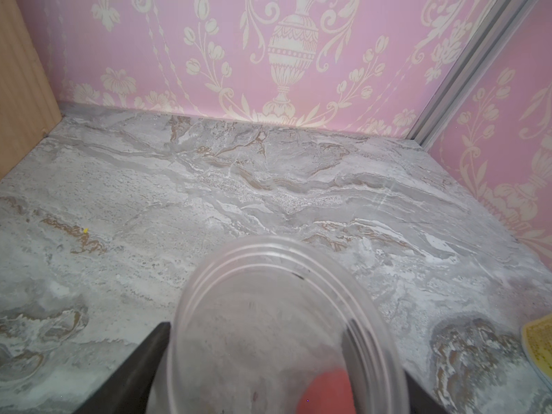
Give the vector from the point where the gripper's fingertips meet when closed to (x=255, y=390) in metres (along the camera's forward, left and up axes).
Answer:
(0.061, 0.006, -0.066)

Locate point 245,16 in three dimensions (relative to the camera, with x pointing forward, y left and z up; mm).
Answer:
(337, 47, 263)

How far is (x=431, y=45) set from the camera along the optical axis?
1.395 feet

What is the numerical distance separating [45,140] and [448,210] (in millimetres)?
554

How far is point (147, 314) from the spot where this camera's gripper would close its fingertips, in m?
0.121

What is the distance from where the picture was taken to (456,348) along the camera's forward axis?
0.218 m

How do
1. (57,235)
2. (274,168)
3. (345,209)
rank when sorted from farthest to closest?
(274,168), (345,209), (57,235)

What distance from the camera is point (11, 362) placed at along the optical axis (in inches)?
5.22

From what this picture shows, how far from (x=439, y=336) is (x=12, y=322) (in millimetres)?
336

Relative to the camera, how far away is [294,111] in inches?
17.97

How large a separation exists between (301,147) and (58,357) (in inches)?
14.22

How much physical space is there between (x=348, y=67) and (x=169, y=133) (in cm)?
32.5

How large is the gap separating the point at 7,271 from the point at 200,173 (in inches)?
7.54

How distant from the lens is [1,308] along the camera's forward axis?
148mm

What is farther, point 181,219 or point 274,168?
point 274,168

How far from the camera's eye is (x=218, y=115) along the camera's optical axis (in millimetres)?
429

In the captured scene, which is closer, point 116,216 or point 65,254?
point 65,254

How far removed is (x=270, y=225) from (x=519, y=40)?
49.2 cm

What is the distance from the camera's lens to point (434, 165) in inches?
17.78

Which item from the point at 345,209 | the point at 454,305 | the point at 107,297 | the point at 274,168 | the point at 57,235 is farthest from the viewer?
the point at 274,168

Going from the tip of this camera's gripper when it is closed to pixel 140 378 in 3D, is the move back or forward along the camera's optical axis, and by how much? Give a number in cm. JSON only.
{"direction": "back", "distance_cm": 2.8}

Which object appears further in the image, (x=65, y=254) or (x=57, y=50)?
(x=57, y=50)

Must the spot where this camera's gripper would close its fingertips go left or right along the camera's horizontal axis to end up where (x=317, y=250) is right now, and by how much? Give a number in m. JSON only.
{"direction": "right", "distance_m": 0.051}

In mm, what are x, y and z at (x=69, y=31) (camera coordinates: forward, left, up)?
(301, 295, 233)

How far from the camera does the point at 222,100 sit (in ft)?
1.350

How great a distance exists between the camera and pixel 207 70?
0.372 metres

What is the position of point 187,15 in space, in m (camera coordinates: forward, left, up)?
(0.319, 0.128, 0.257)
